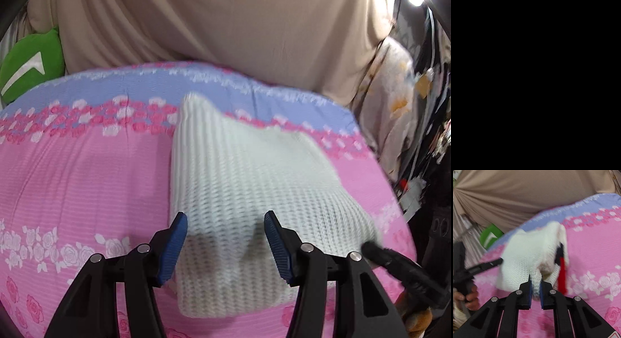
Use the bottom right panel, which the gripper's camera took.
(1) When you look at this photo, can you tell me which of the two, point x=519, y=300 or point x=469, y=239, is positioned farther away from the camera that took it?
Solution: point x=469, y=239
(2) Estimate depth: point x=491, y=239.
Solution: 35.0in
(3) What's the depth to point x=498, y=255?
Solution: 20.9in
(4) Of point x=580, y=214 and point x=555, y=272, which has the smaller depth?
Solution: point x=555, y=272
